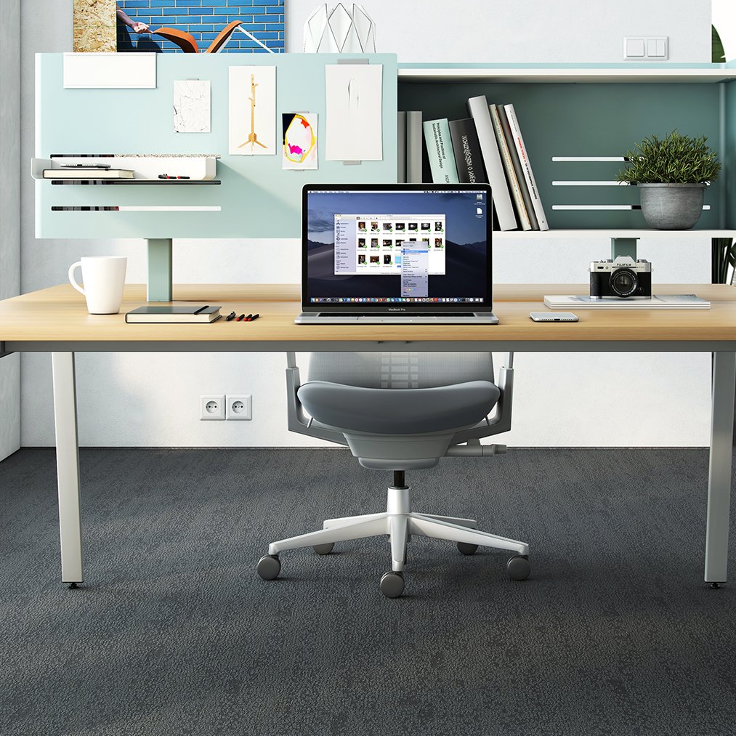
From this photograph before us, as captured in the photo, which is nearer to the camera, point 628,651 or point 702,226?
point 628,651

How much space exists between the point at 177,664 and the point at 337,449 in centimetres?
205

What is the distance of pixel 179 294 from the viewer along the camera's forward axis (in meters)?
2.42

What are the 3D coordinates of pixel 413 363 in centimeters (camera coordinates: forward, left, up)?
(265, -12, 1)

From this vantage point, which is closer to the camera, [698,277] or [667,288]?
[667,288]

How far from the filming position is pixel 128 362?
4.15m

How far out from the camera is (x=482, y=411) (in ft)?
8.02

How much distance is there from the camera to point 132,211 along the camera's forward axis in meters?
2.22

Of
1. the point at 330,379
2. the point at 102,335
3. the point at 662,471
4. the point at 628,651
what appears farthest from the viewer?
the point at 662,471

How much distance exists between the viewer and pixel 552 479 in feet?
12.1

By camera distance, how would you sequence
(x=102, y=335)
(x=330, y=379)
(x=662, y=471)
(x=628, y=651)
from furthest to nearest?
1. (x=662, y=471)
2. (x=330, y=379)
3. (x=628, y=651)
4. (x=102, y=335)

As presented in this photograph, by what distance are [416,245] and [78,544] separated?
1.24 metres

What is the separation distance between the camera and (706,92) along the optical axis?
2.57m

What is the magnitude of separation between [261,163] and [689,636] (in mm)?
1418

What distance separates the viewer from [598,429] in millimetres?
4161

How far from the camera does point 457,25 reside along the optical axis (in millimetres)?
3938

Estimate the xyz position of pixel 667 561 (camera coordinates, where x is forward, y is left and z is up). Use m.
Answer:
(2.81, -0.82, -0.53)

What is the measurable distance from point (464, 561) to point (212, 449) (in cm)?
166

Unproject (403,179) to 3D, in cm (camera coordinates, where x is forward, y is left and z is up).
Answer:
(242, -8, 45)

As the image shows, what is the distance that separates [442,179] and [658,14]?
2.04 m

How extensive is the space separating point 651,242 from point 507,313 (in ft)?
7.35

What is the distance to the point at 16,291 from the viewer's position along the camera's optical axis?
4.03 metres

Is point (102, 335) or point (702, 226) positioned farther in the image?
point (702, 226)
